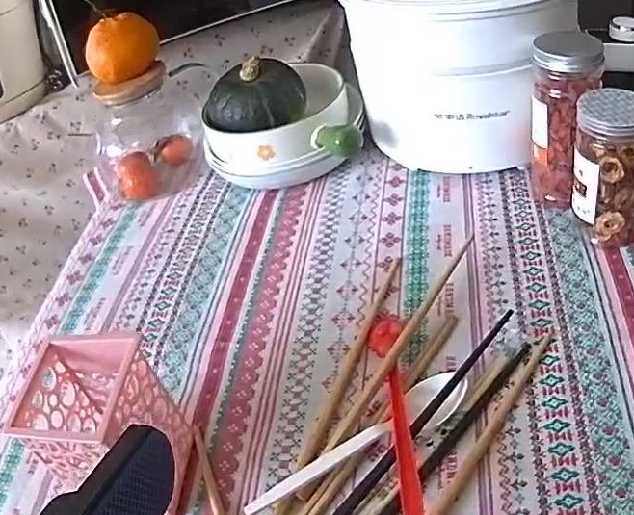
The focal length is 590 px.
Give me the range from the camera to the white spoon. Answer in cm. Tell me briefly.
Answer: That's 33.9cm.
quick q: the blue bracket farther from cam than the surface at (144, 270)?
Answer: No blue bracket in view, so I can't say.
